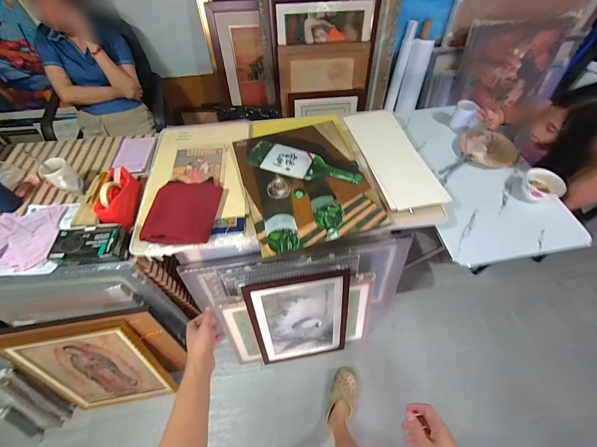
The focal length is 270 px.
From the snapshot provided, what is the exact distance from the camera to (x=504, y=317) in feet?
4.70

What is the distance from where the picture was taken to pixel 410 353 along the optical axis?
137.0 centimetres

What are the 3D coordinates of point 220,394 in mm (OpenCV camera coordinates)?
(-351, 769, 1219)

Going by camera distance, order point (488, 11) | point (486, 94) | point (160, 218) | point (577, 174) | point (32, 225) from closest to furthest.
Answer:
1. point (160, 218)
2. point (32, 225)
3. point (577, 174)
4. point (488, 11)
5. point (486, 94)

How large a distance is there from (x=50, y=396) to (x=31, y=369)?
204 millimetres

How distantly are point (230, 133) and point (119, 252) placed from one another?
59.6 cm

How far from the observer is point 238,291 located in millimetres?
1036

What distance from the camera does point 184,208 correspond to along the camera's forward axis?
0.80 meters

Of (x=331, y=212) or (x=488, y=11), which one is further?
(x=488, y=11)

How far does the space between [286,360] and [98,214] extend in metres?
1.02

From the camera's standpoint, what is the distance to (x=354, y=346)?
1378mm

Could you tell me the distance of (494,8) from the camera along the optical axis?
145.1 centimetres

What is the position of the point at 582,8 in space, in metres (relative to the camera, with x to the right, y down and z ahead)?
(1.578, -1.199, 1.512)

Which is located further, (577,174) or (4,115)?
(4,115)

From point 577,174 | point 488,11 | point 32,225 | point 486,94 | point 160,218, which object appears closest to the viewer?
point 160,218

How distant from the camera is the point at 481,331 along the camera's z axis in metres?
1.40

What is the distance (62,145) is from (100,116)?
30.9 cm

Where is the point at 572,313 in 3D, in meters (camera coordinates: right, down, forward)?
(1.504, 0.496, 1.490)

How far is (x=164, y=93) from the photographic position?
1.68 metres

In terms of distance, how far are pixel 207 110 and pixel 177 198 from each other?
49.57 inches

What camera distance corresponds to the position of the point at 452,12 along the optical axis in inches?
58.63

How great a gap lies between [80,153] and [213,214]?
0.70m

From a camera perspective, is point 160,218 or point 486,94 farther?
point 486,94
